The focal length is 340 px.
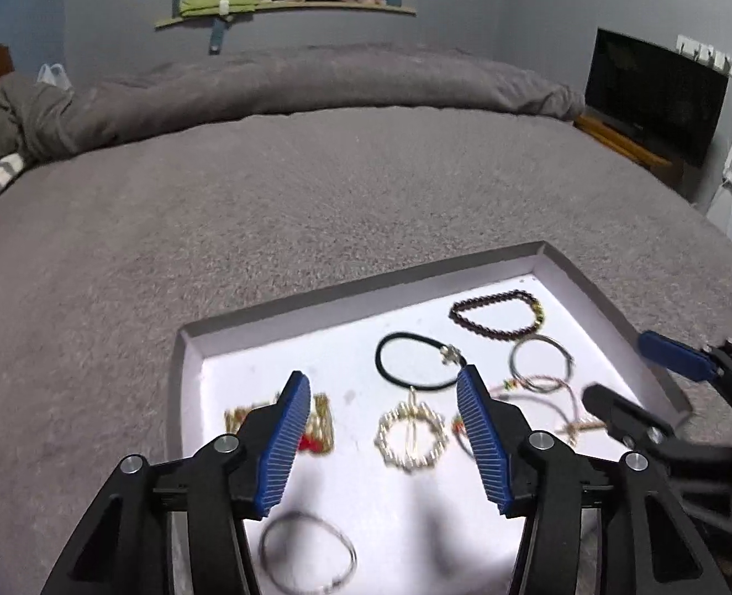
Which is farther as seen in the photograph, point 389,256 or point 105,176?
point 105,176

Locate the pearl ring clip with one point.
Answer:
[411, 439]

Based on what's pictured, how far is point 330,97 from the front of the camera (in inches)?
24.88

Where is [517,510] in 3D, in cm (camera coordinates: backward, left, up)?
(-6.1, -3.3, -4.9)

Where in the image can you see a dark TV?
(656,93)

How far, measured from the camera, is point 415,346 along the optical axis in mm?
226

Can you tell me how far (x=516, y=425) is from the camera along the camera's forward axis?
0.082m

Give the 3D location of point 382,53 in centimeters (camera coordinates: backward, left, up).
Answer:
(-76.1, -3.4, 66.8)

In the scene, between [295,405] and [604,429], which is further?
[604,429]

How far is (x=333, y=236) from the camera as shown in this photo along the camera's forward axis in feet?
1.048

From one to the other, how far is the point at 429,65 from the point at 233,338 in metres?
0.800

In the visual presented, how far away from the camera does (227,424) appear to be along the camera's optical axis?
181 mm

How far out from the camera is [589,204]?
0.402 meters

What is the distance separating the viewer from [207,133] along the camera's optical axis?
1.793ft

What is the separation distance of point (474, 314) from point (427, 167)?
0.275m

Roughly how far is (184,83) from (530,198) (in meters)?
0.706

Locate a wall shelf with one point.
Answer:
(286, 6)

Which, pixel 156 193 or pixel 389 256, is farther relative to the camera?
pixel 156 193

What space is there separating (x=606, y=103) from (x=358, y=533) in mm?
1807

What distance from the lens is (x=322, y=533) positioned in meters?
0.140
